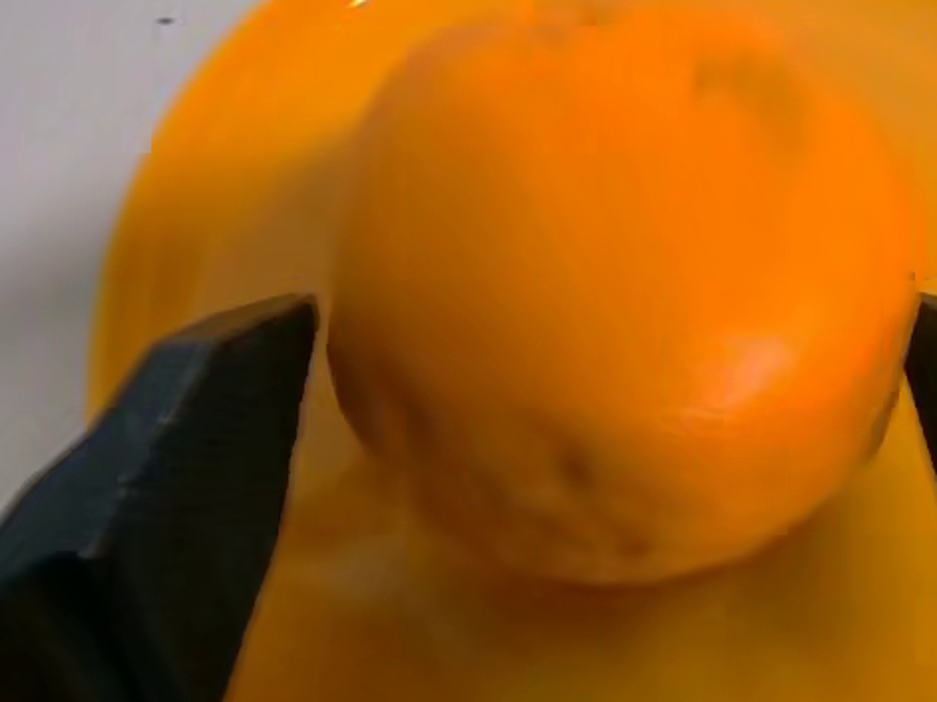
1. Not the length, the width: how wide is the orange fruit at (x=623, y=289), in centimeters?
6 cm.
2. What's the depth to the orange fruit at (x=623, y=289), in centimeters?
7 cm.
